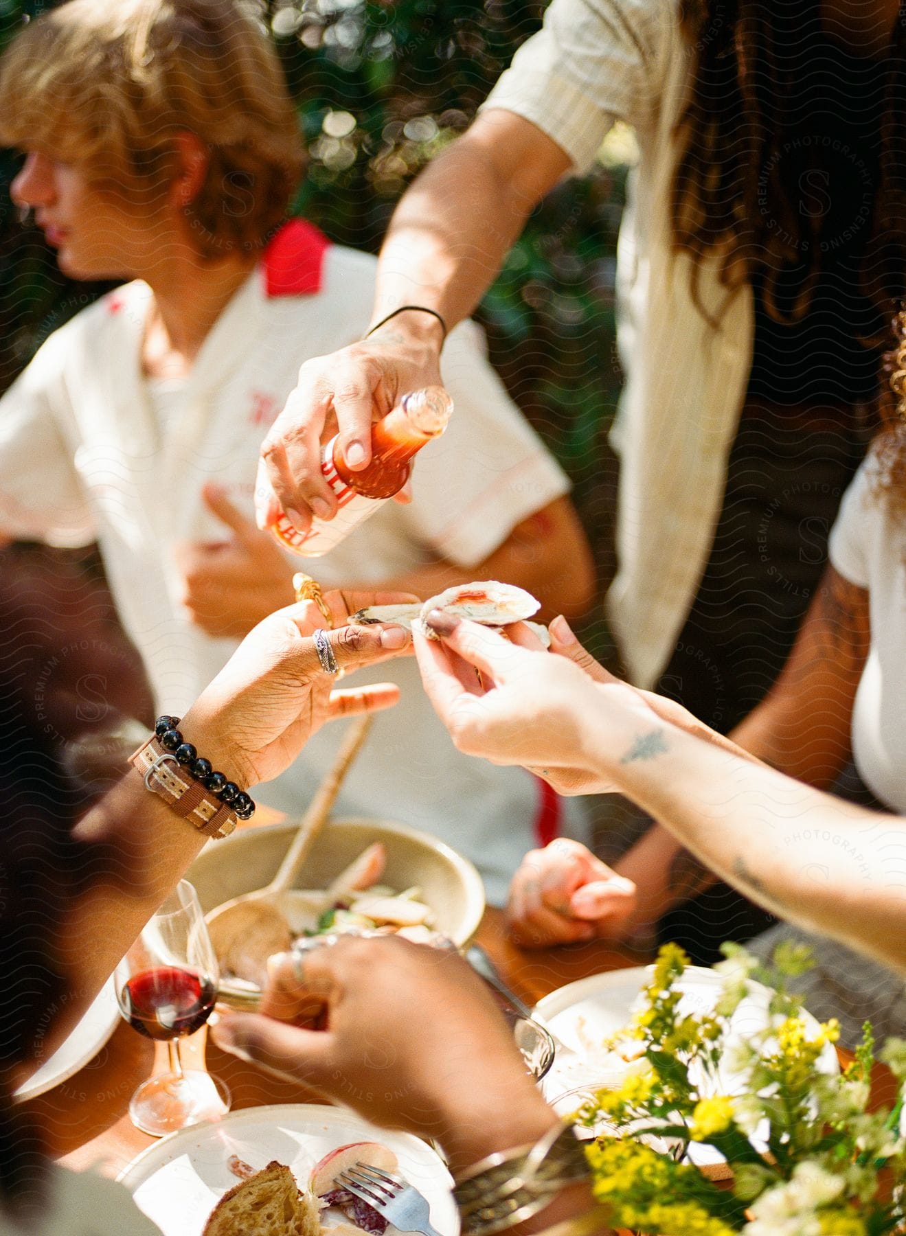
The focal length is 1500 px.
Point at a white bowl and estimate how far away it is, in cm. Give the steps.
Pixel: (329, 859)
Edge pixels: (188, 871), (480, 877)
Size in pixels = √((480 - 188)² + (877 - 871)²) = 292 px
Real size ≈ 25.8 cm
Depth = focal length × real size / size in pixels = 1500 × 25.8 / 292 = 132.5 cm
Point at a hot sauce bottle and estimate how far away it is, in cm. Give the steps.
Pixel: (376, 475)
Edge pixels: (295, 553), (445, 391)
Size in pixels = √((445 - 295)² + (553 - 391)²) = 221 px
Real size ≈ 17.6 cm
Depth = focal length × real size / size in pixels = 1500 × 17.6 / 221 = 119.5 cm
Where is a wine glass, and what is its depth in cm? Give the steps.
Pixel: (171, 1011)
Edge pixels: (173, 1130), (180, 880)
Size in pixels = √((180 - 173)² + (1130 - 880)²) = 250 px
Real size ≈ 19.3 cm
Depth = focal length × real size / size in pixels = 1500 × 19.3 / 250 = 115.8 cm
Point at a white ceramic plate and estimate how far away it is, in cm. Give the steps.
Pixel: (616, 1010)
Edge pixels: (551, 1032), (813, 1020)
Size in pixels = √((813 - 551)² + (1032 - 1020)²) = 262 px
Real size ≈ 21.0 cm
Depth = focal length × real size / size in pixels = 1500 × 21.0 / 262 = 120.2 cm
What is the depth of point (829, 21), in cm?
142.7
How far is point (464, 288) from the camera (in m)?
1.426
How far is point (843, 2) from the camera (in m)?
1.412
